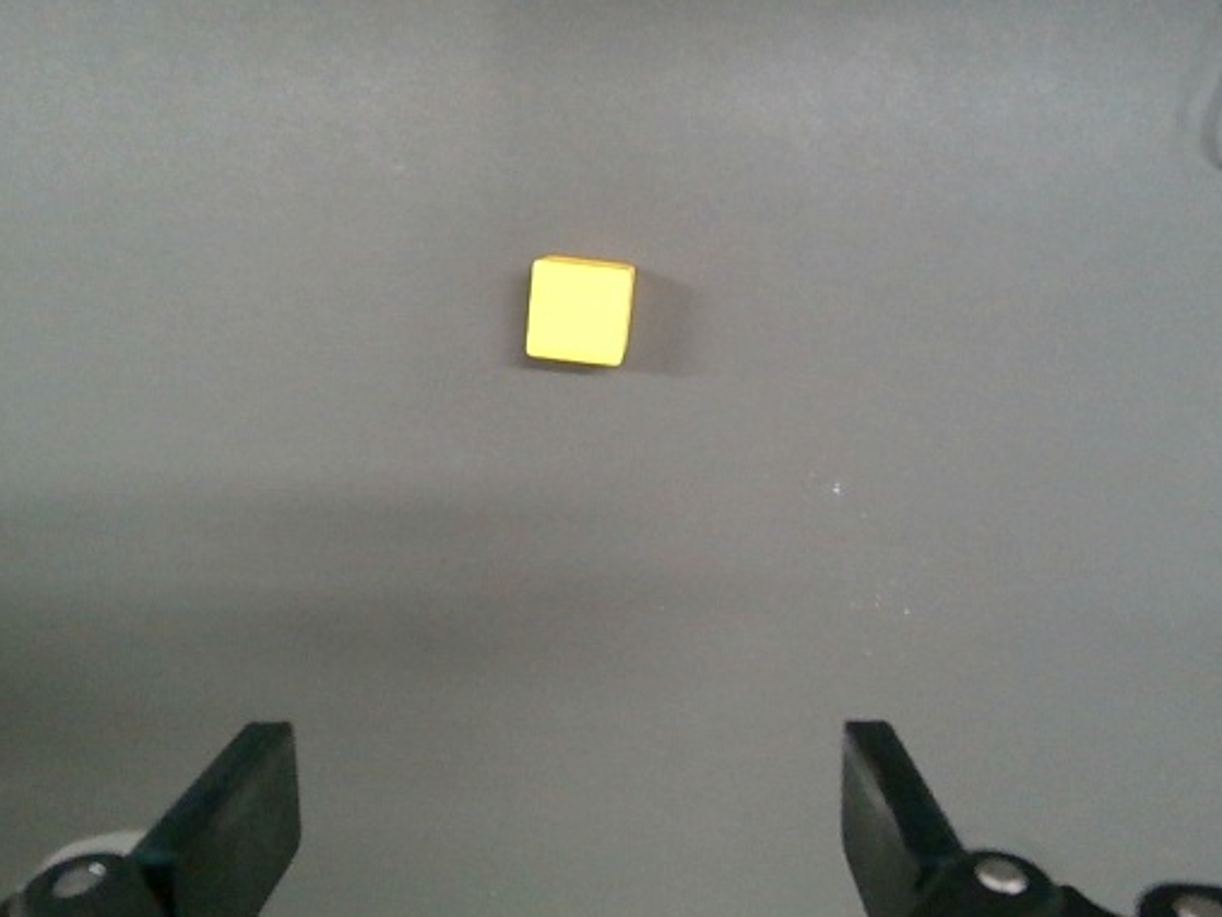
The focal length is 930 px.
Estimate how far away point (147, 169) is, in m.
0.529
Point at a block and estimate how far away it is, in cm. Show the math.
Location: (583, 299)
Edges: (574, 363), (585, 257)
Apparent size = √((585 - 574)² + (363 - 257)²) = 107 px
True size ≈ 5.5 cm
Depth = focal length · true size / apparent size = 930 · 5.5 / 107 = 47.8 cm
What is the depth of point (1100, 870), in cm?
58.3
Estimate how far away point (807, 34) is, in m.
0.497
